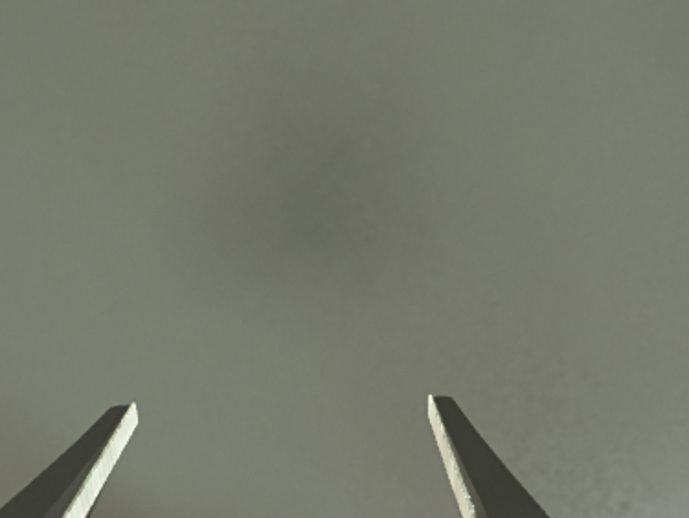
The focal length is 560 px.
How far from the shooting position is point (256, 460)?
17.3 cm

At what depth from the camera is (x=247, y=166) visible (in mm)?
148

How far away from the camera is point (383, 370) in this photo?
6.50 inches

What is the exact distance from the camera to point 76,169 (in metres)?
0.147

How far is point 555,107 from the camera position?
145 mm

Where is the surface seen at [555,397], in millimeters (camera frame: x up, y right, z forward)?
(-42, 63, 169)

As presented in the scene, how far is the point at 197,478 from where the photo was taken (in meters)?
0.175

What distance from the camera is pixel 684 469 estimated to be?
0.177m

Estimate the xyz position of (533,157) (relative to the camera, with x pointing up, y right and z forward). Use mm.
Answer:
(26, 49, 149)

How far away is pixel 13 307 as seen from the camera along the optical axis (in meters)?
0.157

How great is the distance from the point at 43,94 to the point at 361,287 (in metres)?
0.096

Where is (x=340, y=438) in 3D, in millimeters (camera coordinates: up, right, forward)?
(-56, -1, 171)

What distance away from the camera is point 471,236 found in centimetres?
15.4
